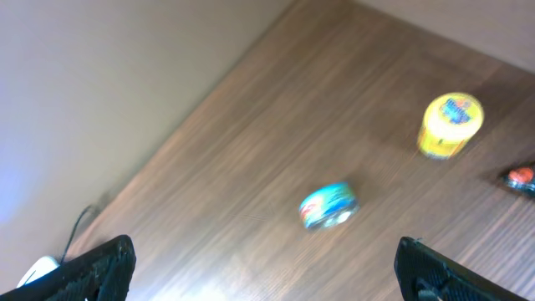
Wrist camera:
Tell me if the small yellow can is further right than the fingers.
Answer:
Yes.
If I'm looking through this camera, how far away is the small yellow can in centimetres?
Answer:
Roughly 30.9 cm.
